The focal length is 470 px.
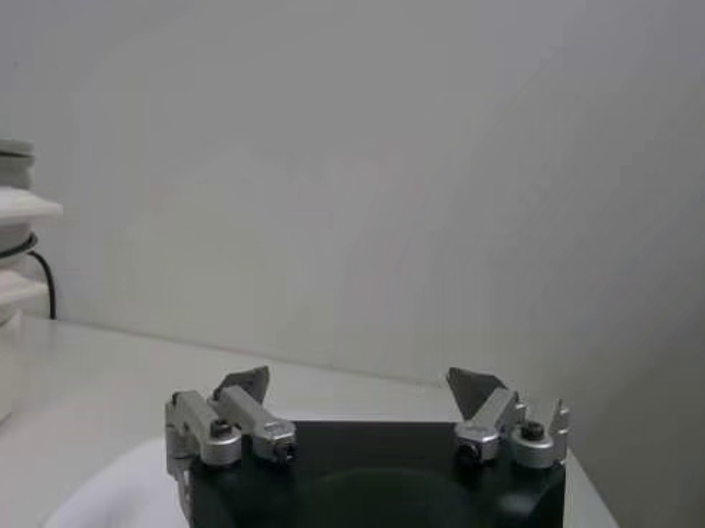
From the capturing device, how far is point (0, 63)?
0.591 meters

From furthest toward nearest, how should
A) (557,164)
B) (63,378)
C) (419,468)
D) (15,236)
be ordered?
(557,164) > (63,378) > (15,236) > (419,468)

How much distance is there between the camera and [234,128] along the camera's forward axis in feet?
1.839

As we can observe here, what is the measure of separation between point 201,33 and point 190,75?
50 millimetres

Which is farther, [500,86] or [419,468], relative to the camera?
[500,86]

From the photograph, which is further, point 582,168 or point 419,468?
point 582,168

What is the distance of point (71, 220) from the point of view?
60.5 centimetres

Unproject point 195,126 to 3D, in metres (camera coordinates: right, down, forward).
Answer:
(-0.191, -0.167, 0.567)

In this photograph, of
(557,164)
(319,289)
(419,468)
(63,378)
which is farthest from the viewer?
(319,289)

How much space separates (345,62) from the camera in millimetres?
530

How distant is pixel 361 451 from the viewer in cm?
15.0

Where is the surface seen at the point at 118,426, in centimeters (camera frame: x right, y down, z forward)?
(-20.6, 14.3, 40.3)

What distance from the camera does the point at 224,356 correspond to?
57.9 cm

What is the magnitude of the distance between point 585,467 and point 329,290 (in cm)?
37.6

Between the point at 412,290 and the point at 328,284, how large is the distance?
0.334 ft

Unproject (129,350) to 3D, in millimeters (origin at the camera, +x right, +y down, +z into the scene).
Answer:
(-271, 105, 561)

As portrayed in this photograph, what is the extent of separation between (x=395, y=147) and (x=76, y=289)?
1.506 feet

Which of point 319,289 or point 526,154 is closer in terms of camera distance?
point 526,154

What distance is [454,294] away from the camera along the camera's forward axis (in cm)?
55.4

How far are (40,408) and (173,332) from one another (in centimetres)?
20.5

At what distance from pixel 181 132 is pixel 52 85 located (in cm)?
18.7

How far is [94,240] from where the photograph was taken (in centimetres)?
60.5

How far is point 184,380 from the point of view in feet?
1.640
